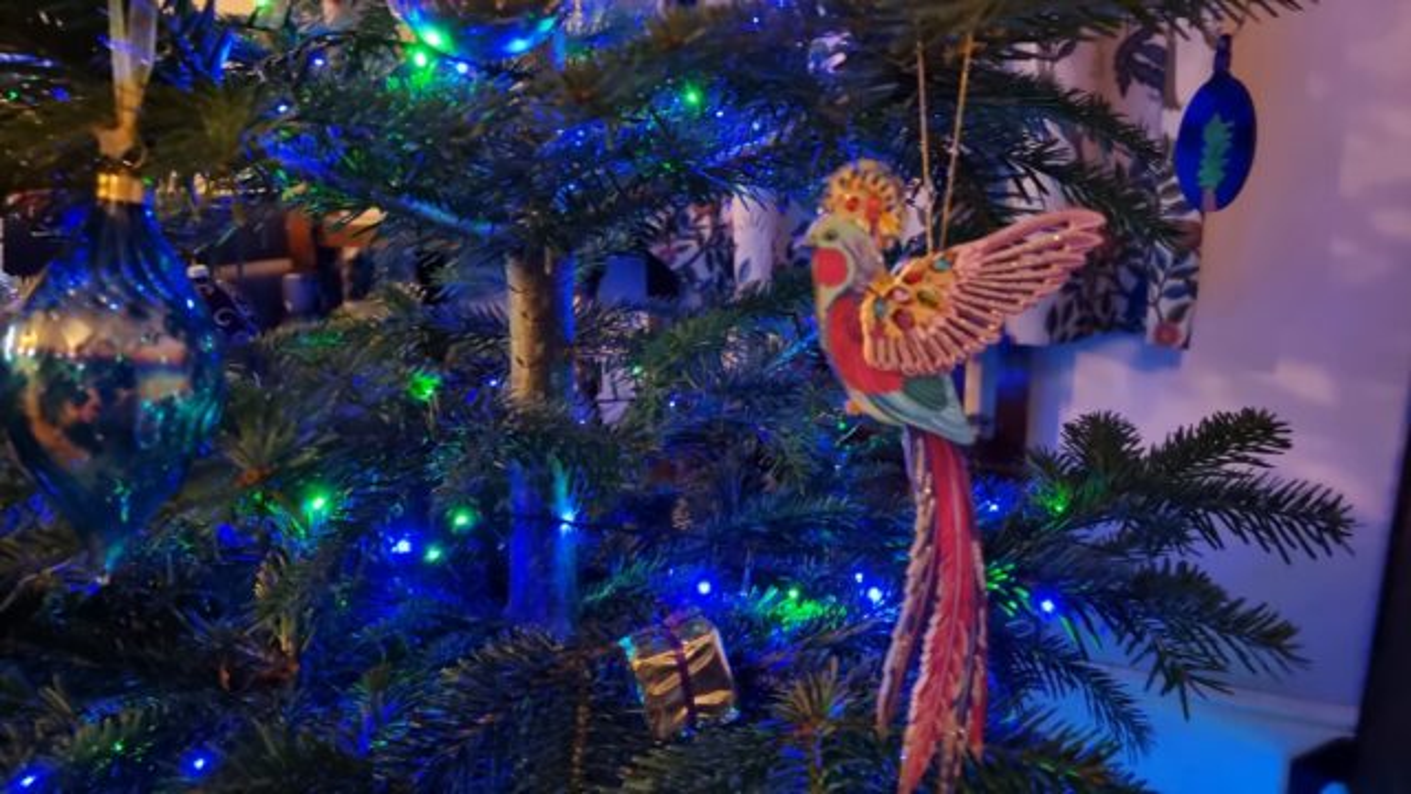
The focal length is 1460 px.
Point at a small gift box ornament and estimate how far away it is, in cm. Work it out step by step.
Position in the image: (682, 673)
Opposite edges: (664, 620), (697, 726)
Size in the image = sqrt((697 - 664)^2 + (726 - 620)^2) = 111 px
True size: about 3.5 cm
Distance from the camera = focal length * true size / size in the image = 1460 * 3.5 / 111 = 46.0 cm
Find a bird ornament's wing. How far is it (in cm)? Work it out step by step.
Position in the image: (971, 292)
Opposite edges: (863, 351), (1101, 219)
Size in the image = sqrt((1101 - 863)^2 + (351 - 219)^2) = 272 px
True size: about 7.3 cm
Distance from the camera = focal length * true size / size in the image = 1460 * 7.3 / 272 = 39.2 cm
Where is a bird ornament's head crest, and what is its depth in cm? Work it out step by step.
Position in the image: (867, 199)
Opposite edges: (836, 170), (900, 232)
Size in the image = sqrt((900 - 836)^2 + (232 - 170)^2) = 89 px
True size: about 2.5 cm
Distance from the camera = focal length * true size / size in the image = 1460 * 2.5 / 89 = 41.0 cm
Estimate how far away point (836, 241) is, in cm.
40.6
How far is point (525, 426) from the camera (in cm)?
46.7
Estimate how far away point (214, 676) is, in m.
0.477
